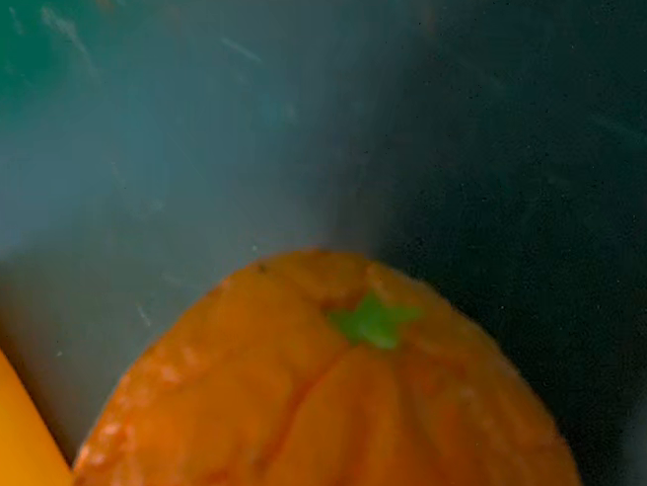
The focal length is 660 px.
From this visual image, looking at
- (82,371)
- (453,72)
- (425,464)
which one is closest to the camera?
(425,464)

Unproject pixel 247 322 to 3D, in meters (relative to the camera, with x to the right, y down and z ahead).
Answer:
(-0.009, 0.009, 0.078)

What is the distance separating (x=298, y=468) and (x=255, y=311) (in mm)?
19

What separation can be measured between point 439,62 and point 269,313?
37 millimetres

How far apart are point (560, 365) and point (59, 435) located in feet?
0.56

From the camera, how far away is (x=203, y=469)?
0.07m

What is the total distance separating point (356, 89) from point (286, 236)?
2.8 cm

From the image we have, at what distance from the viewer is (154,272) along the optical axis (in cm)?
14.4

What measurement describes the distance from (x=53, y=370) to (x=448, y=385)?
154mm

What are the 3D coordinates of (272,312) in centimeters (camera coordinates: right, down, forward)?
(-0.6, 0.8, 7.8)

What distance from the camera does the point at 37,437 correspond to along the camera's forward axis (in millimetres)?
198

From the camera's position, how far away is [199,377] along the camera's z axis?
0.07m

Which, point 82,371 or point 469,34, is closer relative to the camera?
point 469,34

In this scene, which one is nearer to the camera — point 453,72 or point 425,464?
point 425,464

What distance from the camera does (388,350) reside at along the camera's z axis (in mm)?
73

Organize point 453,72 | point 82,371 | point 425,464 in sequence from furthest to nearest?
point 82,371 → point 453,72 → point 425,464

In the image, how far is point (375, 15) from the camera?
0.09 metres

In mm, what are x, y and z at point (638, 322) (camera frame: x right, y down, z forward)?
(38, 9, 80)

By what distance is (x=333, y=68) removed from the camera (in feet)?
0.32

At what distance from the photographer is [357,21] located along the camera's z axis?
0.308 feet

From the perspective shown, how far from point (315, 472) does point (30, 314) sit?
149mm

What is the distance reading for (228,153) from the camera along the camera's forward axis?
0.387 feet

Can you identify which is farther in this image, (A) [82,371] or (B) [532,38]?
(A) [82,371]
